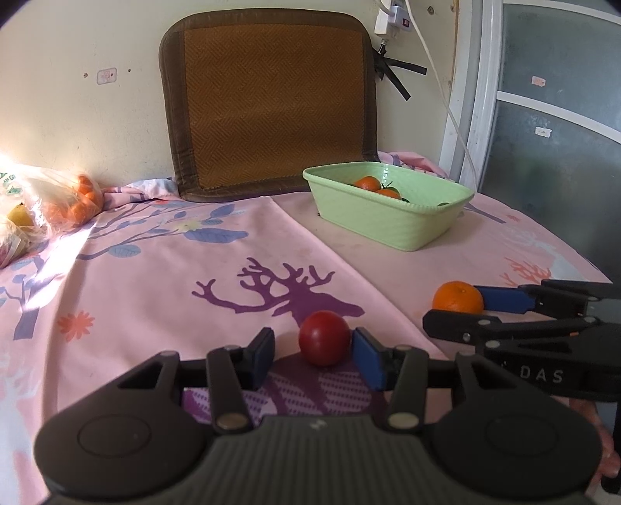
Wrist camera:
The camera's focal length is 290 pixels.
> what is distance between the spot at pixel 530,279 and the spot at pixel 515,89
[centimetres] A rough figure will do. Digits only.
50
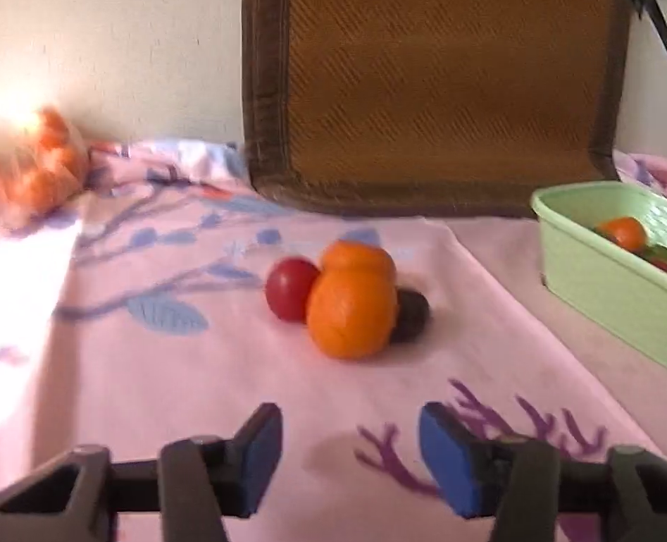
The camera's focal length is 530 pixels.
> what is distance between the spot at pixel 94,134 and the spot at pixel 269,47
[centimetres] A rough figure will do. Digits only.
16
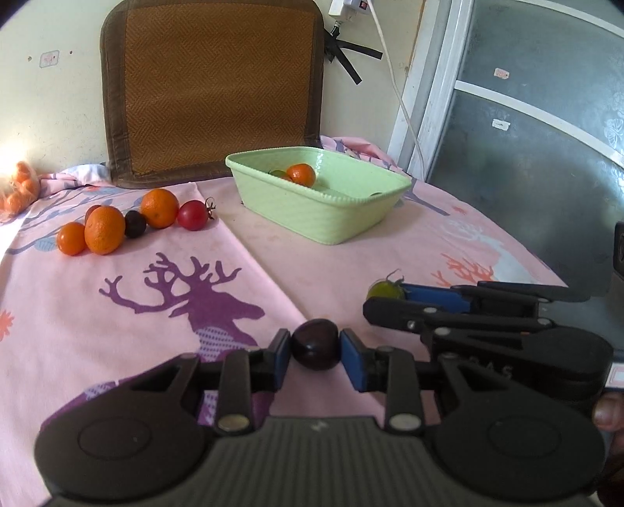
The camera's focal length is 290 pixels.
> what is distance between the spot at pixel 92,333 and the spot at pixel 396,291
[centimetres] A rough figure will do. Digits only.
20
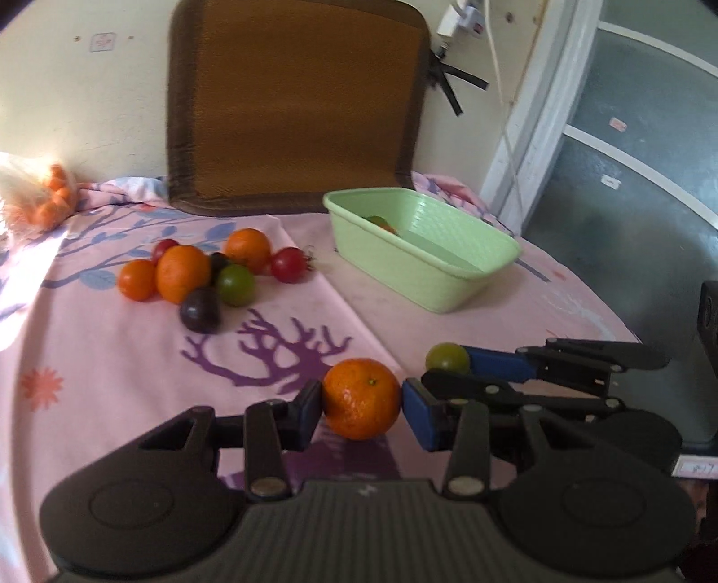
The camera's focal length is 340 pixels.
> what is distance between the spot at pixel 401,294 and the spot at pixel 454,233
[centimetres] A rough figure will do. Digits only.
15
